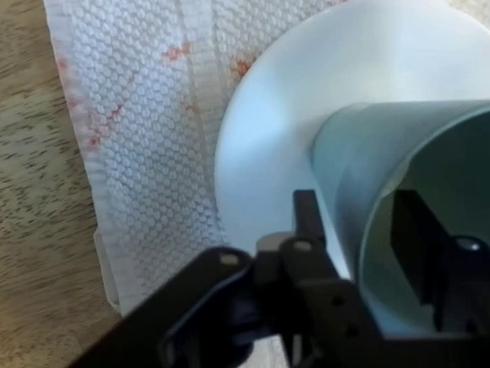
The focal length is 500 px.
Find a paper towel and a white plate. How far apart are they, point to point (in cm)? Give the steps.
Paper towel: at (162, 31), depth ≈ 24.2 cm
White plate: at (389, 48), depth ≈ 25.4 cm
Difference across the image ≈ 11.3 cm
Depth difference = 25.4 − 24.2 = 1.2 cm
Distance = √(difference across the image² + depth difference²) = √(11.3² + 1.2²) = 11.4 cm
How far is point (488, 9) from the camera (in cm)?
26.6
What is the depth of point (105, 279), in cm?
27.3
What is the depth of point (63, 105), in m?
0.25
